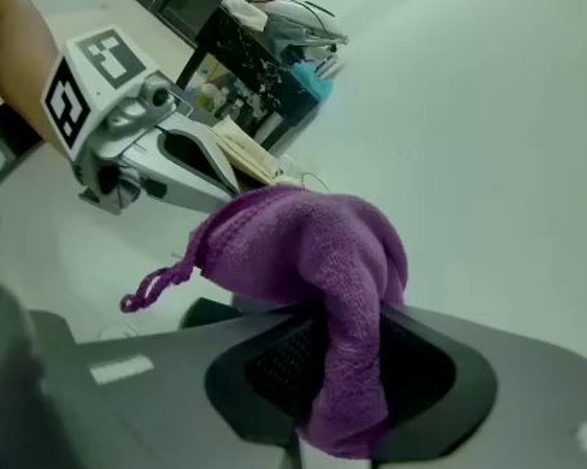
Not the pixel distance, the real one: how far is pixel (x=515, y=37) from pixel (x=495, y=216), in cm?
42.4

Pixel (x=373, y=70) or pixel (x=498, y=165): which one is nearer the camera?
pixel (x=498, y=165)

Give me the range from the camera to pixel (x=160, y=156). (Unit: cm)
17.1

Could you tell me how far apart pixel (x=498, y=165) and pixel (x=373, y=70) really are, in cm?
66.7

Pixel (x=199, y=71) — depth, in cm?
72.7

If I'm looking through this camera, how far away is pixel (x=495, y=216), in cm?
15.0

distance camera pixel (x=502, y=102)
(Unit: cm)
16.6

